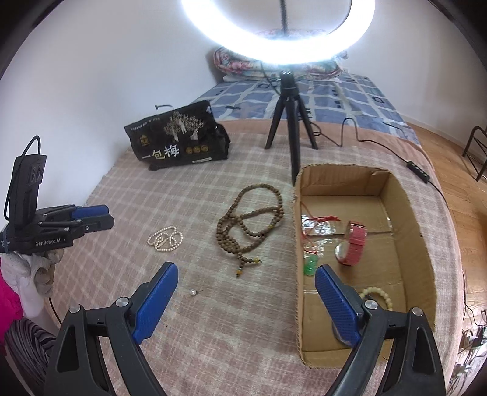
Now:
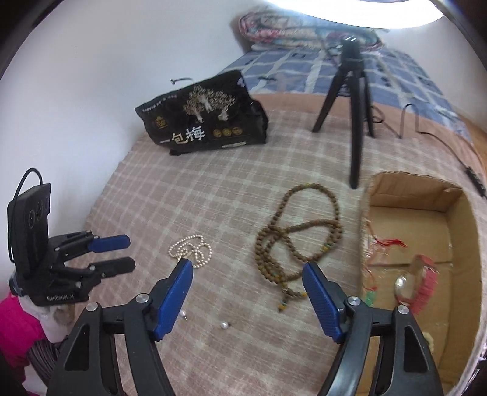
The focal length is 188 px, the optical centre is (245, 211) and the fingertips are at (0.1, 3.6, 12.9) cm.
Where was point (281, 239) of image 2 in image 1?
[237, 223]
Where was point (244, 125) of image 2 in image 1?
[210, 144]
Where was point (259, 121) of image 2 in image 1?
[222, 141]
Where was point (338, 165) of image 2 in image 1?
[283, 171]
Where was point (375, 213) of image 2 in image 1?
[311, 200]
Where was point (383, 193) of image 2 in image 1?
[316, 184]
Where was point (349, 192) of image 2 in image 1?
[292, 188]
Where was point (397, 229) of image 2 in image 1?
[333, 210]
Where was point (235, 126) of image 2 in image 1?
[203, 144]
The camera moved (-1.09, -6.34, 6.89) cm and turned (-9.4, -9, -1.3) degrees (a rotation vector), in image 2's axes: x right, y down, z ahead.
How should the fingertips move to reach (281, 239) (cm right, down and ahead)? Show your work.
Same point in image 1: (237, 223)
Lens distortion: small
With the camera's turn undone = (237, 223) rotated by (9.4, 9, 1.3) degrees = (267, 192)
Parallax in y = 192 - 239 = -47 px
Pixels from centre = 192 - 211 = -19 px
Depth = (focal length * move down - pixels from centre * move ahead) / parallax = (188 * (-6.34) - (-19) * 6.89) / (-47) = (-1191.92 - (-130.91)) / (-47) = -1061.01 / (-47) = 22.6 cm
Right of the camera ~ 4.5 cm
Down from the camera ~ 3.4 cm
From the fingertips = (right, down, depth) - fingertips = (4.5, 3.4, 22.6) - (0.1, 3.6, 12.9) = (4.4, -0.2, 9.7) cm
Between the fingers? no
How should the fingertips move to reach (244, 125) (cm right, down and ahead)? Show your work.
Same point in image 1: (210, 144)
Lens distortion: small
With the camera's turn undone = (210, 144) rotated by (9.4, 9, 1.3) degrees = (240, 108)
Parallax in y = 108 - 125 = -17 px
Pixels from centre = 108 - 211 = -103 px
Depth = (focal length * move down - pixels from centre * move ahead) / parallax = (188 * (-6.34) - (-103) * 6.89) / (-17) = (-1191.92 - (-709.67)) / (-17) = -482.25 / (-17) = 28.4 cm
Right of the camera ~ 0.0 cm
Down from the camera ~ -14.0 cm
From the fingertips = (right, down, depth) - fingertips = (0.0, -14.0, 28.4) - (0.1, 3.6, 12.9) = (-0.1, -17.6, 15.5) cm
Between the fingers? no
